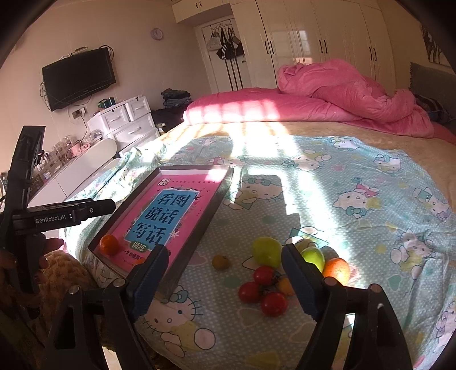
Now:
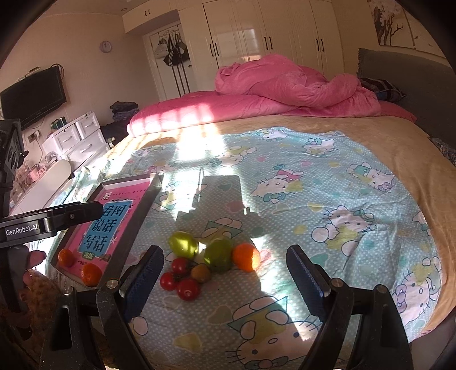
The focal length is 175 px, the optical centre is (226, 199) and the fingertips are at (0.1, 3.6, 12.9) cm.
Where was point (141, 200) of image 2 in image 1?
[210, 192]
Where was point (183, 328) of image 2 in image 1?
[262, 345]
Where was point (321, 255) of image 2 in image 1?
[396, 276]
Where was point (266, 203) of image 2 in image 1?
[349, 217]
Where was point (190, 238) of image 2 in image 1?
[278, 245]
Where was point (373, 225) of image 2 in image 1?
[434, 253]
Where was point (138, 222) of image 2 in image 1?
[208, 217]
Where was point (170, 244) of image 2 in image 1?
[252, 249]
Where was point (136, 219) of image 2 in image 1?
[207, 215]
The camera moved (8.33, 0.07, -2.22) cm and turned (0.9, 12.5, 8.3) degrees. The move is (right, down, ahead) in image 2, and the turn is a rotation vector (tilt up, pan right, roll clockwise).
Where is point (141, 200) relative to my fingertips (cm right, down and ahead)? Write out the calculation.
In image 1: (210, 192)
Lens distortion: too large to triangulate
Depth ≈ 32.6 cm
Right of the camera ≈ -17.2 cm
Down from the camera ≈ 0.2 cm
Offset = (right, down, depth) - fingertips = (-17.2, 0.2, 32.6) - (0.1, 3.6, 12.9) = (-17.3, -3.4, 19.7) cm
Between the fingers? no
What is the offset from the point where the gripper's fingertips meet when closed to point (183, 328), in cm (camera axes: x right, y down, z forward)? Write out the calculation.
In image 1: (262, 345)
Lens distortion: too large to triangulate
Depth ≈ 16.6 cm
Right of the camera ≈ -5.1 cm
Down from the camera ≈ 15.7 cm
Offset = (right, down, depth) - fingertips = (-5.1, 15.7, 16.6) - (0.1, 3.6, 12.9) = (-5.2, 12.1, 3.7) cm
Between the fingers? no
